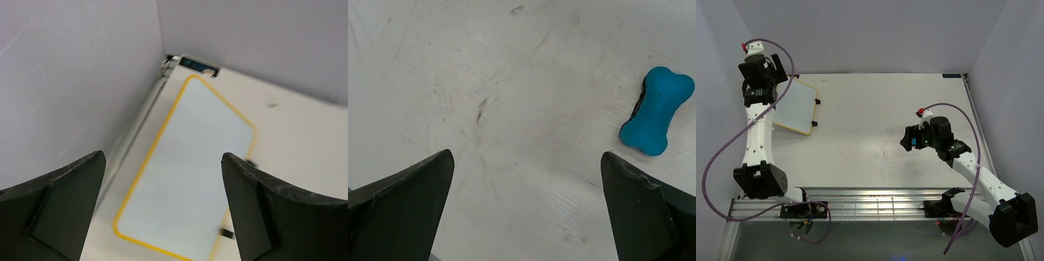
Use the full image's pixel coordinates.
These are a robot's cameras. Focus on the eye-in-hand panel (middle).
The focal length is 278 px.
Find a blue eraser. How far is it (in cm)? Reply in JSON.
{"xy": [656, 110], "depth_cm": 22.7}
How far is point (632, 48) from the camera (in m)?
0.255
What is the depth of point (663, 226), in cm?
7.7
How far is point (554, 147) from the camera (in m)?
0.269
